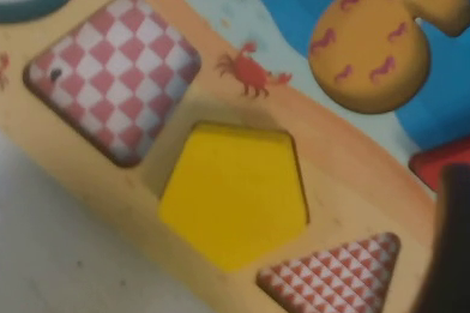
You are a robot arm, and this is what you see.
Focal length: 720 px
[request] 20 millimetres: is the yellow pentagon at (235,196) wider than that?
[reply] Yes
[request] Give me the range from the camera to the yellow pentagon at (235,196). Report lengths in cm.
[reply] 17 centimetres
